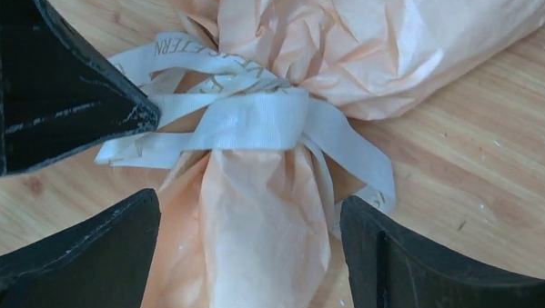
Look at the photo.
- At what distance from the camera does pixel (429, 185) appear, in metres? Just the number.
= 0.250
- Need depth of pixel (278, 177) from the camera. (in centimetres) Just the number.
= 19.8
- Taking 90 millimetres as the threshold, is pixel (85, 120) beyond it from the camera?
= yes
